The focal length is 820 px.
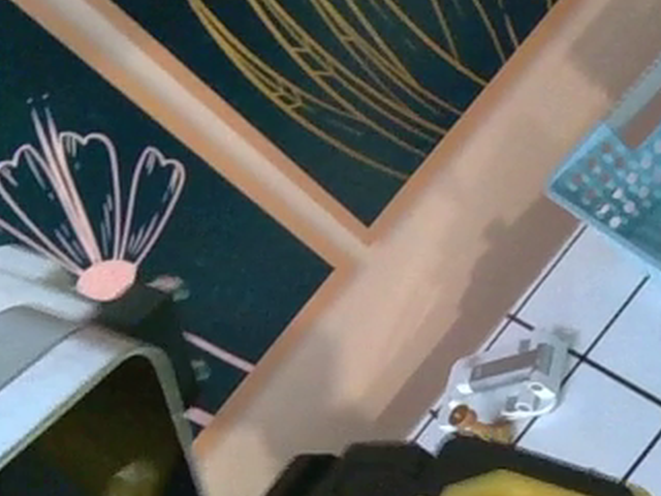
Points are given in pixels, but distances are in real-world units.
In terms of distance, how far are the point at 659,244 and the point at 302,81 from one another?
0.293 meters

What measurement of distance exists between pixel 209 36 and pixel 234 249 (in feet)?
0.512

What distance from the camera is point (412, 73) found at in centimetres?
66.8

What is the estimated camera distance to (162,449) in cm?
12.8

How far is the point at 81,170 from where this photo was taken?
2.008ft

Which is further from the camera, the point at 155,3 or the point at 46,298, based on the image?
the point at 155,3

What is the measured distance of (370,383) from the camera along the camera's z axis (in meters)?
0.713

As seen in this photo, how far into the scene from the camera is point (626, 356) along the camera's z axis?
52.0 centimetres

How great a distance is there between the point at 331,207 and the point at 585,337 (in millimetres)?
230

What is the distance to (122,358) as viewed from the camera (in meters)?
0.113

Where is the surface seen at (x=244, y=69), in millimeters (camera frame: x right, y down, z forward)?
(-60, -129, 631)

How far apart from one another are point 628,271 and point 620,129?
10.1cm

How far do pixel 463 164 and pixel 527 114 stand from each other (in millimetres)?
72

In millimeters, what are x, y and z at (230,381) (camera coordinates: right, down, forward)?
(-80, 110, 675)

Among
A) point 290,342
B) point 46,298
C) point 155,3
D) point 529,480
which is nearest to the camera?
point 46,298

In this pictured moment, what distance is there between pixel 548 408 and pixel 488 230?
215 mm

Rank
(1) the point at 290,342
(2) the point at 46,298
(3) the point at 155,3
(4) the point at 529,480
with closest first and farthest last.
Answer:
1. (2) the point at 46,298
2. (4) the point at 529,480
3. (3) the point at 155,3
4. (1) the point at 290,342

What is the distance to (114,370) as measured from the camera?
0.114m

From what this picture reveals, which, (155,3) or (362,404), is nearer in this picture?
(155,3)

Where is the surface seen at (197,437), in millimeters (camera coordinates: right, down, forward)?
(-108, 156, 677)

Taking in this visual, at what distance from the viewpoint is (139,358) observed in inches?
4.60

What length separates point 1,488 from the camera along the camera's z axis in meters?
0.108
